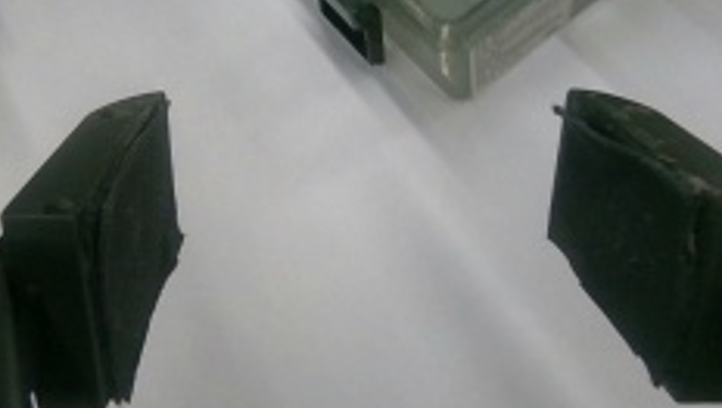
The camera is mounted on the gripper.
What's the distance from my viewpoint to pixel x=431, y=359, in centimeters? 16.8 cm.
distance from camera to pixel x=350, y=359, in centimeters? 17.1 cm.
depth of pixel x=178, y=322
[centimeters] 18.2 cm.
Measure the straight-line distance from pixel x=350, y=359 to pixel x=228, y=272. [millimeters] 41 mm.
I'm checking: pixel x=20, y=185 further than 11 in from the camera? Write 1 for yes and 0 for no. 0
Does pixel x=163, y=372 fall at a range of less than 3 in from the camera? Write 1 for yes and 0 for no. 0
